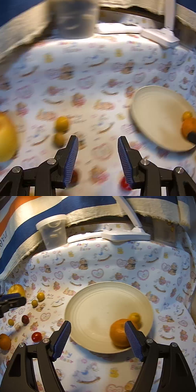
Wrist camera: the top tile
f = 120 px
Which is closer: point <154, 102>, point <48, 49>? Point <48, 49>, I think.
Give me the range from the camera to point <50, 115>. It's roughly 24.4 cm from the lens.
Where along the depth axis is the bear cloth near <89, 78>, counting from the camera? I'd estimate 24.8 cm.
